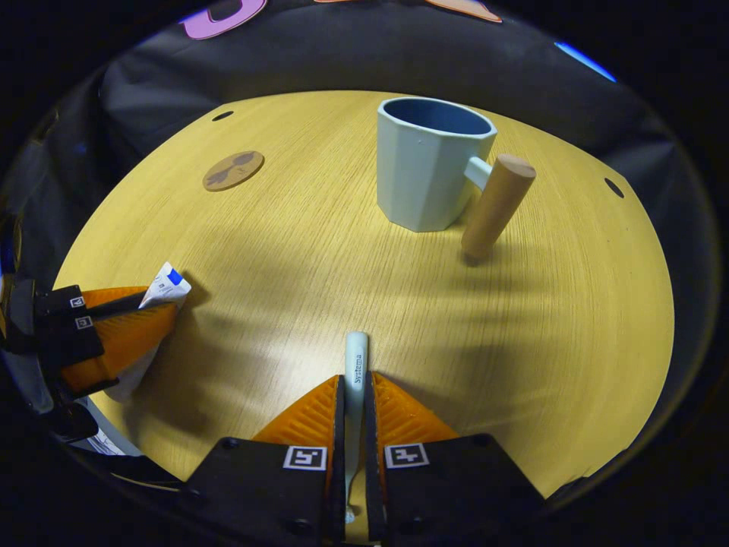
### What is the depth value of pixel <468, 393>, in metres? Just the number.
0.134

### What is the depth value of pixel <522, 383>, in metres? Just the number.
0.133

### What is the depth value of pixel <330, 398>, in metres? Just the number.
0.110

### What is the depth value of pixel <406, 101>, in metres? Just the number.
0.142

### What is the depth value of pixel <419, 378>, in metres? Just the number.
0.142

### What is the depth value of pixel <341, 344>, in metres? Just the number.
0.155

